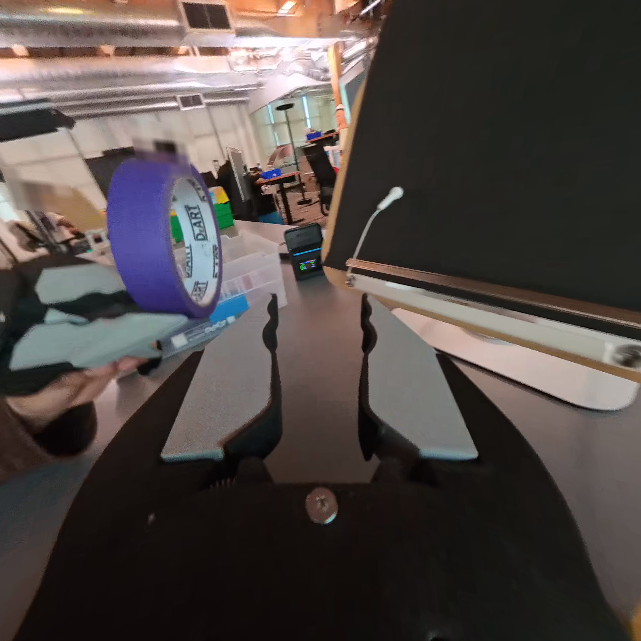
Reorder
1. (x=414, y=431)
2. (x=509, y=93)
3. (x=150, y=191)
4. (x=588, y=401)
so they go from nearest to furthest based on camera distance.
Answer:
(x=414, y=431) < (x=150, y=191) < (x=509, y=93) < (x=588, y=401)

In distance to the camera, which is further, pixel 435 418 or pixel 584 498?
pixel 584 498

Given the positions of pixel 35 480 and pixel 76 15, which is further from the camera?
pixel 76 15

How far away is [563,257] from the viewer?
163 millimetres

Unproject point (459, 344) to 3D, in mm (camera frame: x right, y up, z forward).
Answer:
(150, -26, 289)

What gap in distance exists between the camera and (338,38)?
485.6 centimetres

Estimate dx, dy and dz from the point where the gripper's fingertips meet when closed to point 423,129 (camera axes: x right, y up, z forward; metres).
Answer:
(0.090, 0.151, 0.079)

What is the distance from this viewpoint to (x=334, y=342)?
343 millimetres

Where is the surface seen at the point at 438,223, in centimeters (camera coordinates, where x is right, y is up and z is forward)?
(9.6, 7.9, 21.9)

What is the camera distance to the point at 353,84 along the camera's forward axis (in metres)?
0.731

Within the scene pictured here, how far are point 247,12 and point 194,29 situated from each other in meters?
1.010

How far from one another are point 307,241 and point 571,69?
423 millimetres

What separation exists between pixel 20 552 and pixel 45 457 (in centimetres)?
6.4

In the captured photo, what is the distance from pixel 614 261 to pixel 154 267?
245mm

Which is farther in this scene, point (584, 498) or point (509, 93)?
point (509, 93)

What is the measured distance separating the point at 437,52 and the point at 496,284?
20.7cm

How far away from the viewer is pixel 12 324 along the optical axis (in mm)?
164

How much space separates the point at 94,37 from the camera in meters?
3.168

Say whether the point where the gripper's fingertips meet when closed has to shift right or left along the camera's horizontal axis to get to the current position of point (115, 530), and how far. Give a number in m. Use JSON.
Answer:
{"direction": "left", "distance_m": 0.037}

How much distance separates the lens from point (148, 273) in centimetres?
13.5

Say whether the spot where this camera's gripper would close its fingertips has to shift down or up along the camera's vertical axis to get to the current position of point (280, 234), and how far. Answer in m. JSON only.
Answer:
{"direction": "up", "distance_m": 0.274}

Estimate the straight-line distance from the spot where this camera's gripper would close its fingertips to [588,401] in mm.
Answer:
228

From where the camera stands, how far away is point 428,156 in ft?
0.747

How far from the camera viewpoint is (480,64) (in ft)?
0.664

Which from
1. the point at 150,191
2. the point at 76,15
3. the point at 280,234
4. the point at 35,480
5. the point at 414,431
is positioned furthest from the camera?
the point at 76,15

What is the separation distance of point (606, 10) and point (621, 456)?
0.270 m

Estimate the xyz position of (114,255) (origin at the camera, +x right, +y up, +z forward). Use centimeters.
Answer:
(-9.9, 3.1, 12.9)
